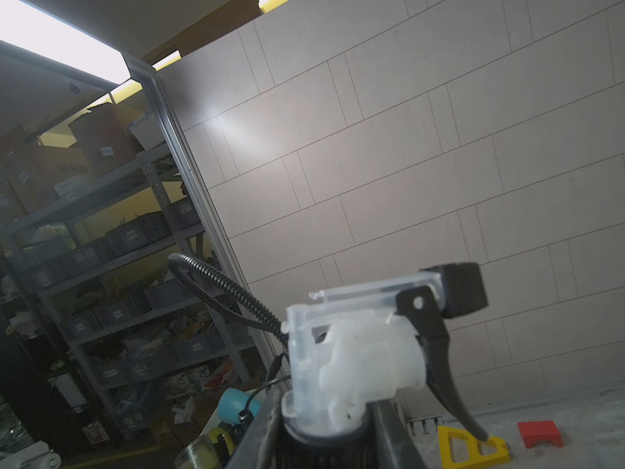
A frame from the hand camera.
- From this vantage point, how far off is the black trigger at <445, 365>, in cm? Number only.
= 9.7
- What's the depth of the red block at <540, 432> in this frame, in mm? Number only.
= 460
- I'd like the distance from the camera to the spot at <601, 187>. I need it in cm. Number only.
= 49.3
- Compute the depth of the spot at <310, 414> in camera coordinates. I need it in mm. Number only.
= 73
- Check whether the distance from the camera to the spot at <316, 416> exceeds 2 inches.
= yes
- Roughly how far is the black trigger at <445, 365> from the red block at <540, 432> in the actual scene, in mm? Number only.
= 609
